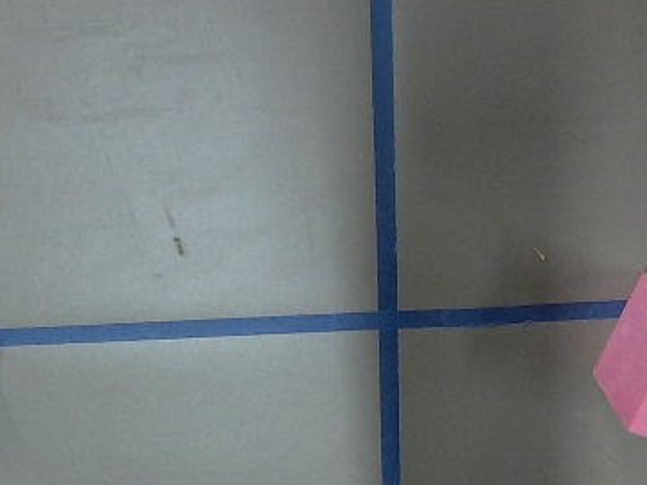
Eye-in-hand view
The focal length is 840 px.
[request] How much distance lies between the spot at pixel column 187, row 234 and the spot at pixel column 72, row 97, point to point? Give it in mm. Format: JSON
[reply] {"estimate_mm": 83}
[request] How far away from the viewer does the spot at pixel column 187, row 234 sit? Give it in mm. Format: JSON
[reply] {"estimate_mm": 419}
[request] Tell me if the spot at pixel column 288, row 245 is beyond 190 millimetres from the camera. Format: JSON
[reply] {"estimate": true}
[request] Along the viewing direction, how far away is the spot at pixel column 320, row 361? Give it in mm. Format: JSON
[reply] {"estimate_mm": 437}
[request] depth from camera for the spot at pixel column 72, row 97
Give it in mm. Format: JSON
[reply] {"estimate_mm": 402}
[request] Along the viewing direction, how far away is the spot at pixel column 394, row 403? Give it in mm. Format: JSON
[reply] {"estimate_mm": 442}
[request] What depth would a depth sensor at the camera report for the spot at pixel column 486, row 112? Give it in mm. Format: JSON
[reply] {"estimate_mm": 397}
